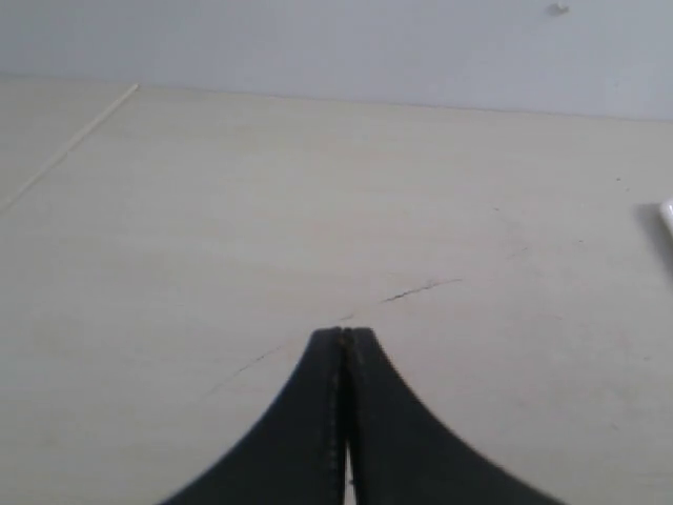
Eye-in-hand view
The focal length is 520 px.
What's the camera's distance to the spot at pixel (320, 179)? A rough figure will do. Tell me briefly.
It's 51 centimeters away.
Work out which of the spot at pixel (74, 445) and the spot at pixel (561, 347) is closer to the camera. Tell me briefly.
Going with the spot at pixel (74, 445).
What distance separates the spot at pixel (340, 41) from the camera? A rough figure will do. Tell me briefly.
Close to 62 centimeters.
